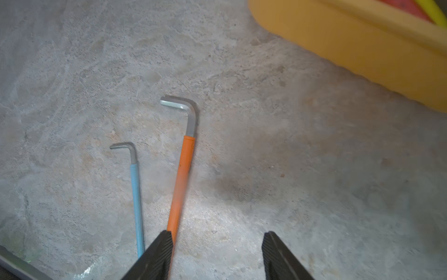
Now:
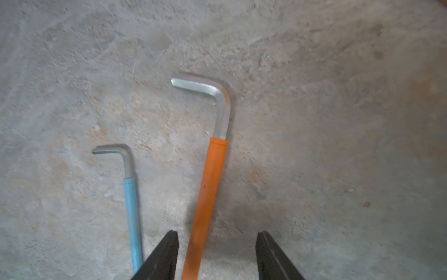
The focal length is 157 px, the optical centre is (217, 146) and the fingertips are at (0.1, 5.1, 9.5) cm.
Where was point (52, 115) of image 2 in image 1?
[84, 124]
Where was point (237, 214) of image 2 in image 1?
[203, 185]
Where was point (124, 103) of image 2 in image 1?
[131, 115]
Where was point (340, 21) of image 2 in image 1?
[259, 64]
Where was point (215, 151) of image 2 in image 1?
[187, 144]
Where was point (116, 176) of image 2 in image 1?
[125, 164]
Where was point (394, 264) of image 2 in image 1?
[301, 214]
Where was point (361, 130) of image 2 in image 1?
[276, 129]
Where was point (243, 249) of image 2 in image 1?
[207, 209]
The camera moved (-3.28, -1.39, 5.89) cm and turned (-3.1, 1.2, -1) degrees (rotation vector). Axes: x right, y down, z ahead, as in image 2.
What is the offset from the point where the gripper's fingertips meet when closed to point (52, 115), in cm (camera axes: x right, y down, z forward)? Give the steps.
Match in image 1: (84, 124)
Lens distortion: small
Without the rotation = (84, 124) rotated by (3.1, -1.2, 1) degrees = (77, 112)
Parallax in x = 77 − 52 = 25 px
Pixels from centre = 77 − 217 = -140 px
Depth = (focal length × move right − pixels from centre × move ahead) / parallax = (157 × (-3.28) − (-140) × 5.89) / 25 = (-514.96 − (-824.6)) / 25 = 309.64 / 25 = 12.4 cm
Right of the camera ≈ -13.1 cm
Down from the camera ≈ -2.3 cm
From the fingertips = (right, down, depth) − fingertips = (-13.1, -2.3, 12.4) − (0.1, 5.1, 9.5) = (-13.2, -7.4, 2.9) cm
Would the fingertips close on that exact spot? no
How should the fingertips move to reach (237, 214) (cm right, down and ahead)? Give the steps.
Match in image 1: (203, 185)
Lens distortion: small
Without the rotation = (203, 185) rotated by (3.1, -1.2, 1) degrees = (199, 176)
Parallax in x = 199 − 237 = -38 px
Pixels from centre = 199 − 217 = -18 px
Depth = (focal length × move right − pixels from centre × move ahead) / parallax = (157 × (-3.28) − (-18) × 5.89) / (-38) = (-514.96 − (-106.02)) / (-38) = -408.94 / (-38) = 10.8 cm
Right of the camera ≈ 1.4 cm
Down from the camera ≈ 4.3 cm
From the fingertips = (right, down, depth) − fingertips = (1.4, 4.3, 10.8) − (0.1, 5.1, 9.5) = (1.3, -0.8, 1.3) cm
Would the fingertips close on that exact spot? maybe
